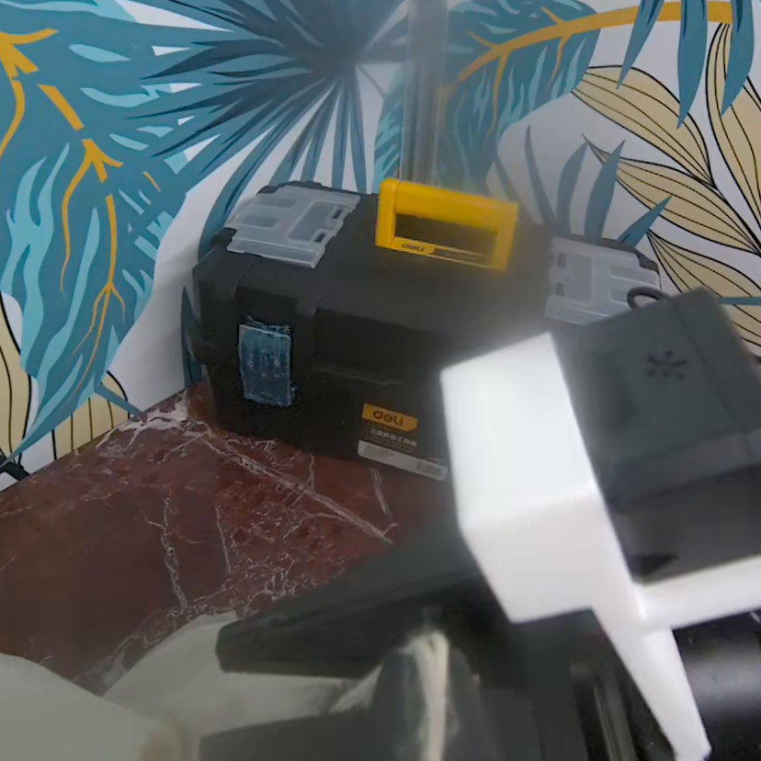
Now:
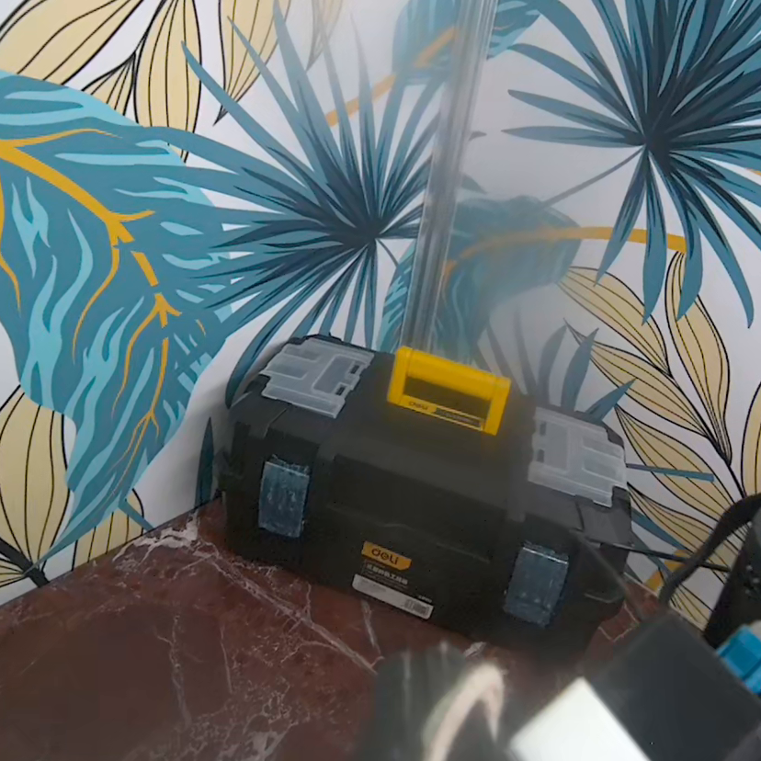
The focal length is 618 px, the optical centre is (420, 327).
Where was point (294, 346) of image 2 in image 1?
[265, 196]
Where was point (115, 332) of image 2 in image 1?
[41, 189]
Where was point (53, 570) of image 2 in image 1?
[33, 463]
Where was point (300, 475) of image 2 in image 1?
[281, 336]
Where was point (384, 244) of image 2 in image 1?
[366, 71]
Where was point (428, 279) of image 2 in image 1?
[423, 114]
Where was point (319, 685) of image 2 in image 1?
[326, 557]
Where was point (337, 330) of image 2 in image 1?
[321, 179]
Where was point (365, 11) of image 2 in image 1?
out of view
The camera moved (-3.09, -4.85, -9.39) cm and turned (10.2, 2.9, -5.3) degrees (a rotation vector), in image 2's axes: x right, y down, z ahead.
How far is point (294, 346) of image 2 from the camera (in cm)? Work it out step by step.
Same point in image 1: (265, 196)
Lens distortion: small, but non-square pixels can throw off triangulation
Depth: about 70.4 cm
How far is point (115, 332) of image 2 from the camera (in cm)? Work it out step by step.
Same point in image 1: (41, 189)
Lens distortion: small, but non-square pixels can throw off triangulation
Depth: about 58.1 cm
